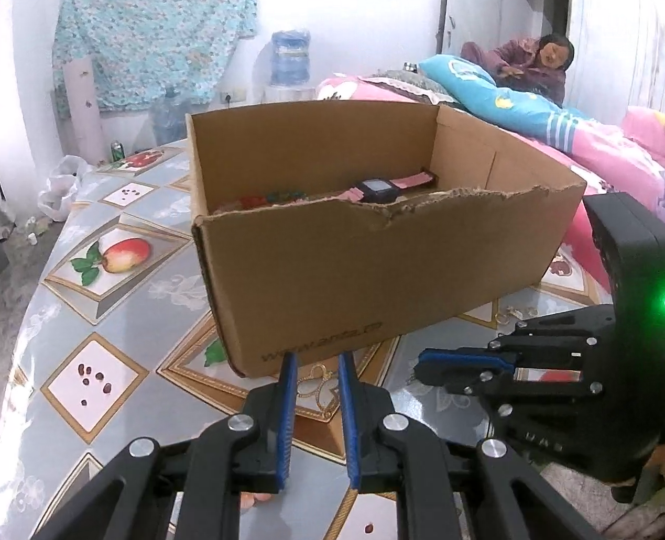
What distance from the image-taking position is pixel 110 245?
0.881 feet

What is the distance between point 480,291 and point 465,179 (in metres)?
0.180

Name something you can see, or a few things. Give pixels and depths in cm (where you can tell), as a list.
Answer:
- gold clover chain (319,383)
- pink watch (384,191): 34.7 cm
- person (536,61): 122.1 cm
- open cardboard box (369,275): 15.7 cm
- patterned table (106,385): 15.9 cm

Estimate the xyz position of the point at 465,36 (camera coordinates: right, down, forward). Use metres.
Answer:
(1.169, -2.026, 2.061)

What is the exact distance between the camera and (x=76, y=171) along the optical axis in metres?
1.301

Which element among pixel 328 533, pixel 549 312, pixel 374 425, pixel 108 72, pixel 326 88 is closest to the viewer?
pixel 374 425

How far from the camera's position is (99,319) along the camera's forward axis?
0.653 ft

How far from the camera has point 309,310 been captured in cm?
15.8

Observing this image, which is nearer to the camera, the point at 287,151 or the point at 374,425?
the point at 374,425

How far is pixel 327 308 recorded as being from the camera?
0.161 meters

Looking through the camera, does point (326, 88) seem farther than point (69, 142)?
No

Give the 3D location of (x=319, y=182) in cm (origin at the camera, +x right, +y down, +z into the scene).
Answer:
(-1.4, -9.9, 35.2)

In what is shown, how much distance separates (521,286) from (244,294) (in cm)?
24.4

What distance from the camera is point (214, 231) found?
0.109 meters

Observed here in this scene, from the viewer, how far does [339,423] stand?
0.163 m

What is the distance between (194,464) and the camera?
0.057 meters

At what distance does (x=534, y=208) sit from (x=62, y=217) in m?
1.708

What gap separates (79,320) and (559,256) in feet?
1.574
